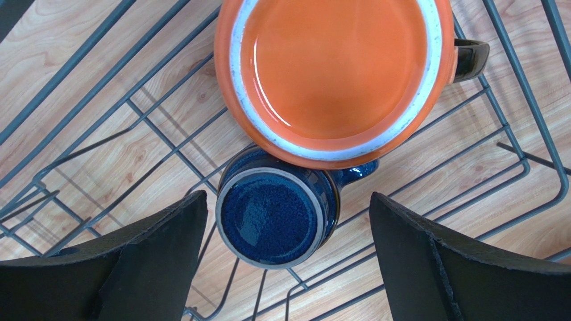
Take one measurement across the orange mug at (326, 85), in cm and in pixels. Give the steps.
True span ≈ 8.0 cm
Edge pixels: (219, 85), (445, 85)
Apparent span = 445 − 219 = 226 px
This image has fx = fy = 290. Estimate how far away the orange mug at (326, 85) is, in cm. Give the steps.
Depth = focal length × true span / apparent span = 290 × 8.0 / 226 = 10.3 cm
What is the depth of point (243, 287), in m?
0.287
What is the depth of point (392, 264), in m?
0.114
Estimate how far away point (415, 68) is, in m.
0.096
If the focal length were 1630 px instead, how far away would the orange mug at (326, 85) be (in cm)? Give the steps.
Depth = focal length × true span / apparent span = 1630 × 8.0 / 226 = 57.7 cm
